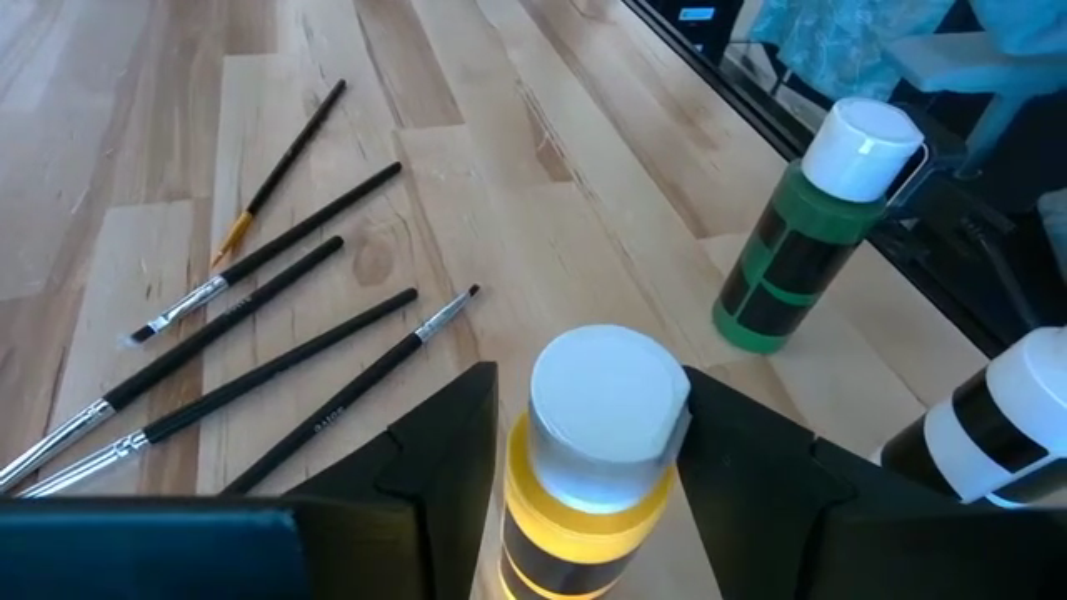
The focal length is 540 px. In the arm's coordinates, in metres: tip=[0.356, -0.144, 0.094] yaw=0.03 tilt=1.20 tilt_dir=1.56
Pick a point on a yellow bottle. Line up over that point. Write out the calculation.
Yellow bottle: pixel (596, 459)
Going straight down, the gripper lands at: (586, 398)
Gap right in the picture ≈ -0.003 m
Gap up in the picture ≈ -0.025 m
Picture right, in the arm's axes = (cos(yaw), sin(yaw)) = (cos(0.03), sin(0.03)) = (1.000, 0.030)
Picture up, in the arm's axes = (-sin(yaw), cos(yaw)) = (-0.030, 1.000)
Move = gap right * picture right + gap up * picture up = -0.003 * (1.000, 0.030) + (-0.025) * (-0.030, 1.000) = (-0.002, -0.025) m
New position = tip + move = (0.356, -0.144) + (-0.002, -0.025) = (0.354, -0.169) m
Length of the move = sqrt((-0.002)^2 + (-0.025)^2) = 0.025 m
Lined up before moving (within 0.02 m)? 0.025 >= 0.02, so no
